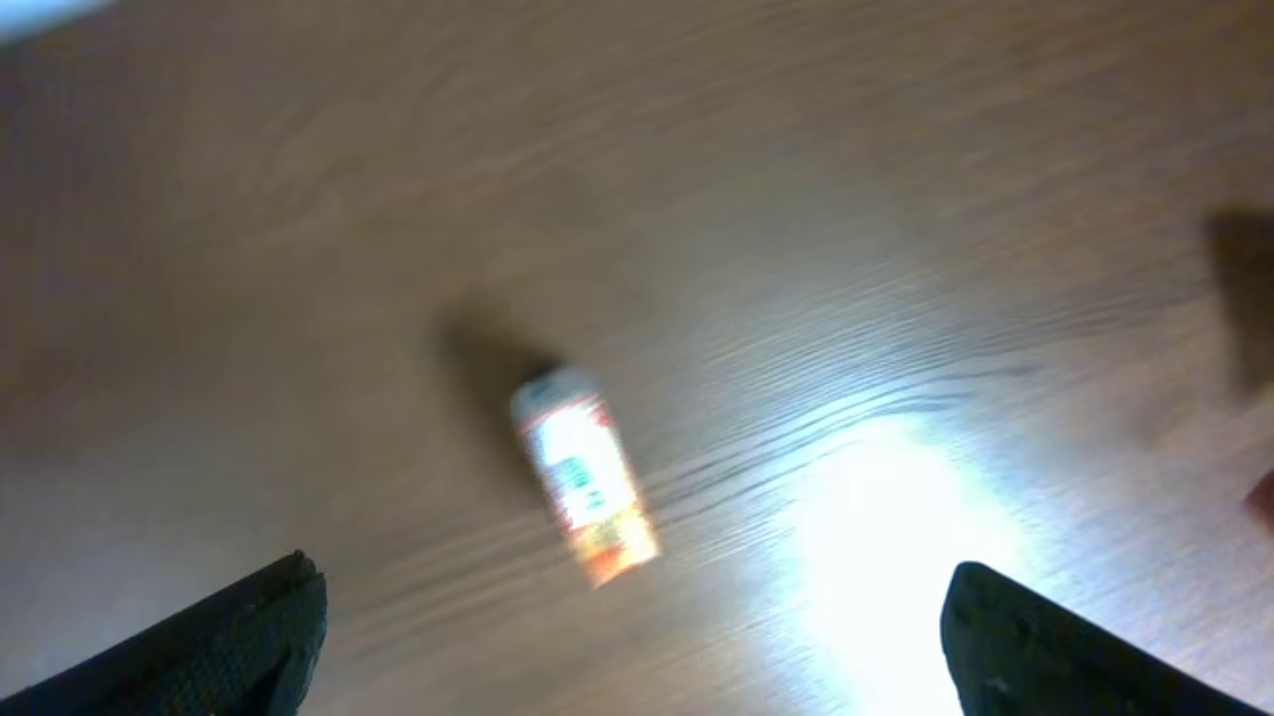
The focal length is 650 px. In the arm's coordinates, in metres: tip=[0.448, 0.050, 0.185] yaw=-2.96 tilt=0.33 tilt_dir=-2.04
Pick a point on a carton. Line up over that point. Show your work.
Carton: at (580, 484)
Going straight down, the gripper lands at: (544, 363)
Error right in the image ≈ 0.008 m
Error up in the image ≈ -0.035 m
Image right, in the arm's axes = (cos(yaw), sin(yaw)) = (cos(-2.96), sin(-2.96)) = (-0.984, -0.181)
Image up, in the arm's axes = (-sin(yaw), cos(yaw)) = (0.181, -0.984)
Move = error right · image right + error up · image up = 0.008 · (-0.984, -0.181) + (-0.035) · (0.181, -0.984) = (-0.014, 0.033) m
Goal = tip + move = (0.448, 0.050) + (-0.014, 0.033) = (0.434, 0.083) m
Length of the move = √((-0.014)² + 0.033²) = 0.036 m
Lined up already (within 0.02 m)? 0.036 ≥ 0.02, so no
